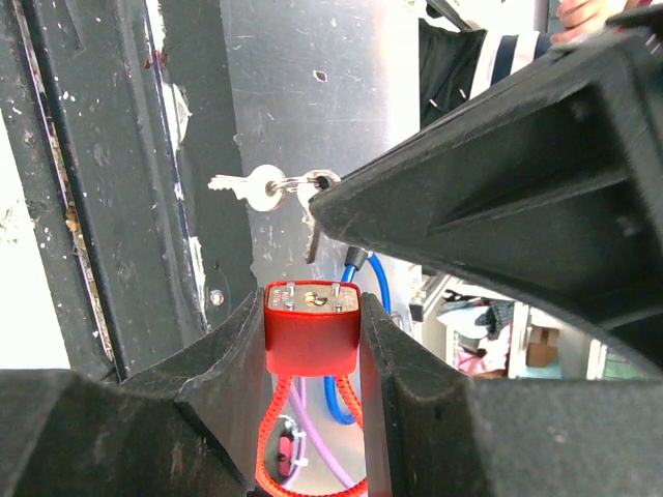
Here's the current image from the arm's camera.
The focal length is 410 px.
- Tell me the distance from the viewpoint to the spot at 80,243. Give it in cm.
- 21.6 centimeters
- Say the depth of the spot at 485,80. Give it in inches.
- 34.2 inches
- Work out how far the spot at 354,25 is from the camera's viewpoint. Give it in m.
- 0.459 meters
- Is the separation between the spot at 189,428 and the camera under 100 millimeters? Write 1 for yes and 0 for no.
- 1
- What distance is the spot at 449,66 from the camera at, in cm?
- 89.3 centimeters
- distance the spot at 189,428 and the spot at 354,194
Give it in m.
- 0.074 meters
